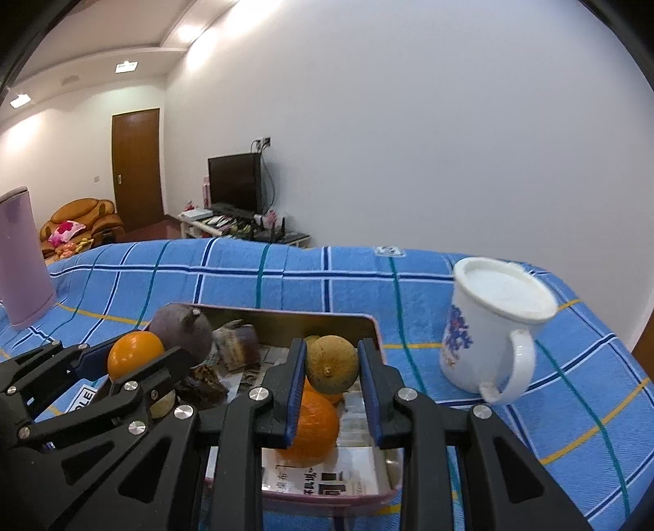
the spot at pixel [139, 170] camera distance (mm):
3022
the spot at pixel [346, 155] z-depth (mm):
1246
farther from lens, the spot at pixel [405, 264] or the spot at pixel [306, 351]:
spot at pixel [405, 264]
camera depth of the spot at pixel [393, 482] (mm):
116
the spot at pixel [276, 92] vs the spot at pixel [319, 272] nearer:
spot at pixel [319, 272]
dist the spot at pixel [393, 482] to the spot at pixel [139, 170] (mm):
4787
